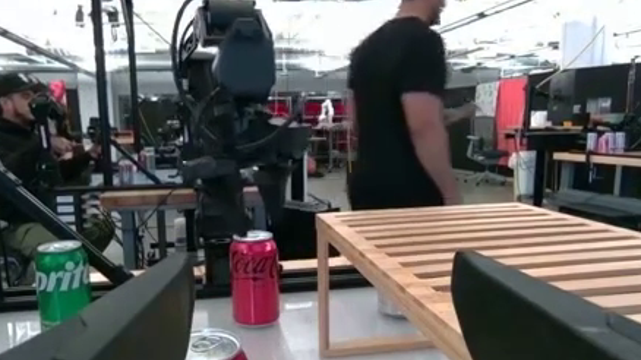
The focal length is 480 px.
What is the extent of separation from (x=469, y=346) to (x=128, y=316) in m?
0.069

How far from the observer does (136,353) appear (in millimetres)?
72

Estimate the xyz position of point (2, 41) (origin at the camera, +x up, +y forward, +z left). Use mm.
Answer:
(1305, 4232, 2993)

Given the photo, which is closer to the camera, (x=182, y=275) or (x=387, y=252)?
(x=182, y=275)

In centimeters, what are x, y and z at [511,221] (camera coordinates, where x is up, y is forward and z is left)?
(-4.4, 51.1, -19.6)

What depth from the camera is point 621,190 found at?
143.68 inches

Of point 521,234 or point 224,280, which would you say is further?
point 224,280

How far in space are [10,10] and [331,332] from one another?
4.941 meters

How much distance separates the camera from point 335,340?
0.601 metres

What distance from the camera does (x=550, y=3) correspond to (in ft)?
15.852

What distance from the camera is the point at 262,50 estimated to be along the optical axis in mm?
488

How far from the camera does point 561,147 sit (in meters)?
3.849

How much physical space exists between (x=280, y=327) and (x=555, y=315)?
1.944 feet

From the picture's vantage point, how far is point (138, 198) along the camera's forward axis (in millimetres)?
2221

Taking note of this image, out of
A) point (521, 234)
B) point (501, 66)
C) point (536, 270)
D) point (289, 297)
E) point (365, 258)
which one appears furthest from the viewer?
point (501, 66)

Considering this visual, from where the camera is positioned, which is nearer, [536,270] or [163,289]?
[163,289]

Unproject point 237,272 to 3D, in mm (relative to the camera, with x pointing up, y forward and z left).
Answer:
(-127, 639, 114)

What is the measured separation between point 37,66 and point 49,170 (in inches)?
102.80

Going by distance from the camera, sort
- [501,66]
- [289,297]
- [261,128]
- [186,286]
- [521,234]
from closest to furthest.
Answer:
[186,286] → [521,234] → [261,128] → [289,297] → [501,66]

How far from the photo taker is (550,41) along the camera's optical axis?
192.53 inches

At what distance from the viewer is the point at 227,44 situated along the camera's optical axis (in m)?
0.486

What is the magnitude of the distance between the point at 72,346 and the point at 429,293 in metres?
0.263

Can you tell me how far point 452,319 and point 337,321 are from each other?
42.5 centimetres
